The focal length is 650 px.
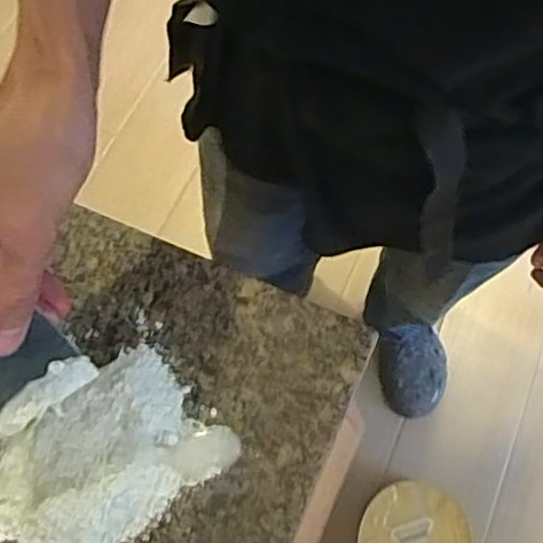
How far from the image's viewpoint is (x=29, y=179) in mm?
312

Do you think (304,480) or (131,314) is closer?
(304,480)

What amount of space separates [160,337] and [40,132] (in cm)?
14.3

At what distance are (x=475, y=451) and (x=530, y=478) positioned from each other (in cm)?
10.8

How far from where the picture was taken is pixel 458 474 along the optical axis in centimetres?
114.5

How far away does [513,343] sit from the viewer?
1.202 meters

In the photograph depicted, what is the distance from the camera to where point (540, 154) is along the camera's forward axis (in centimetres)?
35.5

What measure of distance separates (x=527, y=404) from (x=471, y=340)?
0.152 m

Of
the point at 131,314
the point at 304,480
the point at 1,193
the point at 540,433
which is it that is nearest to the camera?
the point at 1,193

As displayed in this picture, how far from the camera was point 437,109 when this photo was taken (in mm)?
314

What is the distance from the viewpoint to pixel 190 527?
1.217ft

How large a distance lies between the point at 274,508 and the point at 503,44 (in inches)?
10.37

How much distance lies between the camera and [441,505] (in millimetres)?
969

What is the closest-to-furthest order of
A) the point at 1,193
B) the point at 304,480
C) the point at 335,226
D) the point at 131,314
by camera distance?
the point at 1,193
the point at 304,480
the point at 131,314
the point at 335,226

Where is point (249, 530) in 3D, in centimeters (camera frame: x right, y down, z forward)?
(-0.8, 13.1, 36.6)

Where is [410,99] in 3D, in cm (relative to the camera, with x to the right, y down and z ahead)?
(7.1, -8.9, 31.8)

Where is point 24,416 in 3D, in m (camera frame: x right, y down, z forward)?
(-0.114, 0.066, 0.351)

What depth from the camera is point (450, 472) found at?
1.145 meters

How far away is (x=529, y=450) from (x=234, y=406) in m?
0.946

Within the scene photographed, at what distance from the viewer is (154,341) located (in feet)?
1.322

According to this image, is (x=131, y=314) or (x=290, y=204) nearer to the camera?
(x=131, y=314)

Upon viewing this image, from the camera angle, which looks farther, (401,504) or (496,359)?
(496,359)

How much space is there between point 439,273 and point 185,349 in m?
0.242
